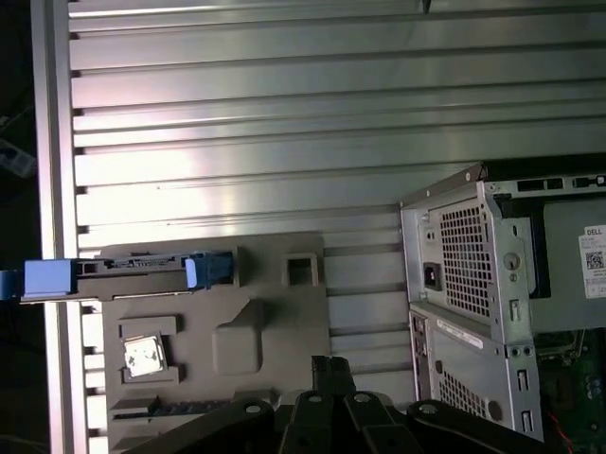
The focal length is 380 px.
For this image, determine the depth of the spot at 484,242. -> Roughly 21.4 cm.
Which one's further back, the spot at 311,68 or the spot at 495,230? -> The spot at 311,68.
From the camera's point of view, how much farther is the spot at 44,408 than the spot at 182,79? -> Roughly 76.9 cm.
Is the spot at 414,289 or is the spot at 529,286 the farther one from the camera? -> The spot at 414,289.
